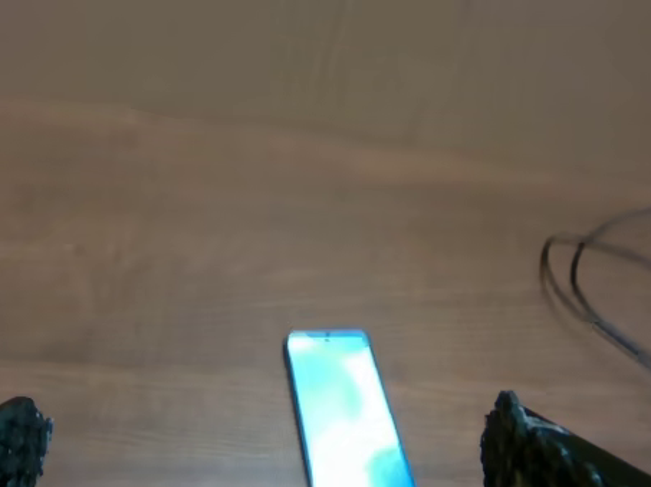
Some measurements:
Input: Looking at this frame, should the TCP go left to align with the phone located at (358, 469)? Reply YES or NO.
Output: NO
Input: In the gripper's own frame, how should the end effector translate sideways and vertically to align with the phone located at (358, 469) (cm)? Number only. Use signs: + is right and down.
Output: (6.2, 20.5)
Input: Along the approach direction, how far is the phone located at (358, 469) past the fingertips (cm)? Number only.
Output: 15.9
